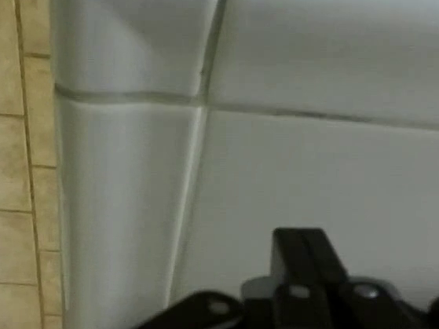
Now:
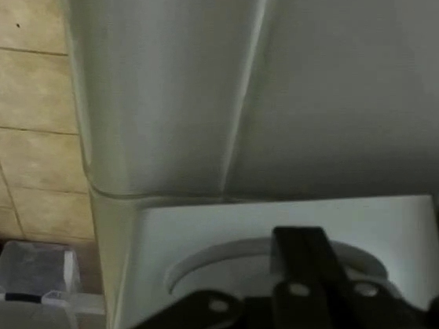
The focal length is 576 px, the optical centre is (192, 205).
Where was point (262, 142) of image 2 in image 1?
hidden
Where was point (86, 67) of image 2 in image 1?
[71, 265]
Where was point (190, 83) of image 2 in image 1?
[136, 273]
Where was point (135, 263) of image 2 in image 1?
out of view
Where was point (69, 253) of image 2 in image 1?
out of view
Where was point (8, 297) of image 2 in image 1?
out of view
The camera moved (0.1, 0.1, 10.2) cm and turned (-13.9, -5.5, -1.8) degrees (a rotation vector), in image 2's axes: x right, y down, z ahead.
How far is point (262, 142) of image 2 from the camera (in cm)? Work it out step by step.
In image 1: hidden, so can't triangulate
Depth by eye ≈ 18.4 cm
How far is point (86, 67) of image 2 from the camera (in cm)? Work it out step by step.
In image 1: (71, 265)
Lens distortion: small
Corrected for the turn = (71, 265) rotated by (13.9, 5.5, 1.8) degrees = (128, 122)
Parallax in y = 122 - 67 = 55 px
Pixels from centre = 122 - 205 = -83 px
Depth = (focal length × move down - pixels from centre × move ahead) / parallax = (576 × 0.1 - (-83) × 10.2) / 55 = (57.6 - (-846.6)) / 55 = 904.2 / 55 = 16.4 cm
